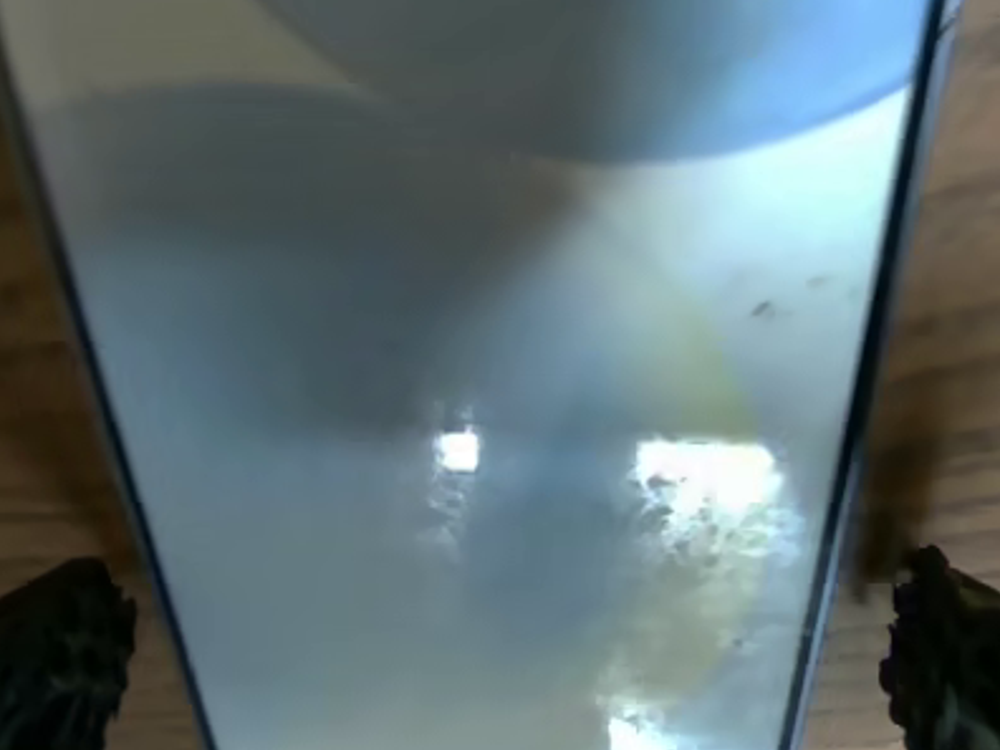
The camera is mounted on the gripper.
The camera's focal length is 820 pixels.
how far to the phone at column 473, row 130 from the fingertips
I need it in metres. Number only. 0.057
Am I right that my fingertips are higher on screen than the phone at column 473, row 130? no
